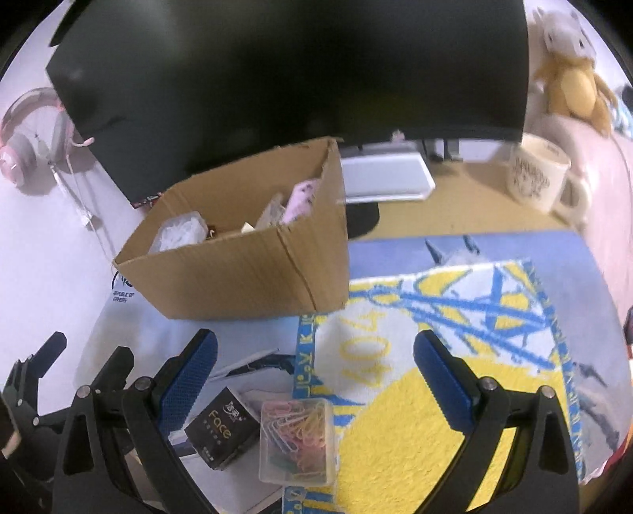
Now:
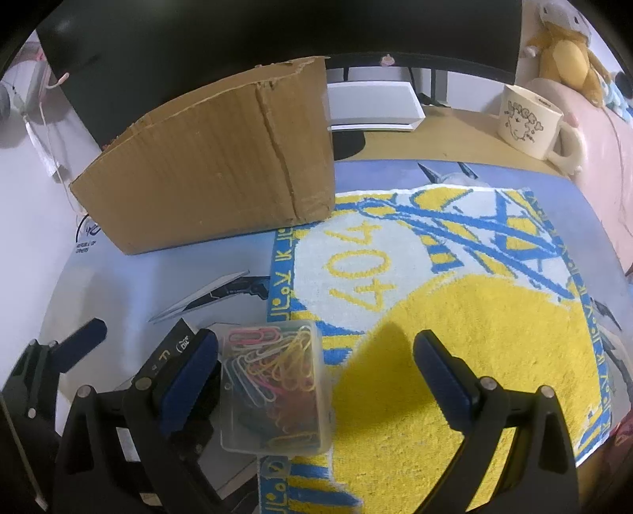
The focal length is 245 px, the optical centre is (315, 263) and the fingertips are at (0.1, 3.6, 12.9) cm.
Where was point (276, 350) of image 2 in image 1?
[300, 418]
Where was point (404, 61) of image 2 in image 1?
[414, 135]
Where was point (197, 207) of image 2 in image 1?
[233, 299]
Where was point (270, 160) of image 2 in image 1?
[292, 276]
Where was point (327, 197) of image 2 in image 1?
[340, 294]
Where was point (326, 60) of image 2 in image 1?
[339, 144]
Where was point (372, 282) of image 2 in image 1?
[374, 364]
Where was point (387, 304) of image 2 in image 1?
[384, 382]
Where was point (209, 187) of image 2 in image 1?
[243, 289]
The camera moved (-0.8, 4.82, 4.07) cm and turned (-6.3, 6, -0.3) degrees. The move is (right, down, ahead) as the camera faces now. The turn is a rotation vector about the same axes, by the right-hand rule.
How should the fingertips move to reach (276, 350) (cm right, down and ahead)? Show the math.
In image 1: (300, 418)
Lens distortion: too large to triangulate
Depth ≈ 11.1 cm
Right of the camera ≈ -1.9 cm
Down from the camera ≈ 4.2 cm
Offset = (right, down, depth) − fingertips = (-1.9, 4.2, 11.1) − (0.1, 3.6, 12.9) = (-2.0, 0.6, -1.8) cm
Between the fingers? yes
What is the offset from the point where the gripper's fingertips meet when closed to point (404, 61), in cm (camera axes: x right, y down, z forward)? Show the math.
In image 1: (414, 135)
Lens distortion: too large to triangulate
Depth ≈ 17.7 cm
Right of the camera ≈ 9.3 cm
Down from the camera ≈ -21.1 cm
Offset = (right, down, depth) − fingertips = (9.3, -21.1, 17.7) − (0.1, 3.6, 12.9) = (9.2, -24.7, 4.8) cm
Between the fingers? no
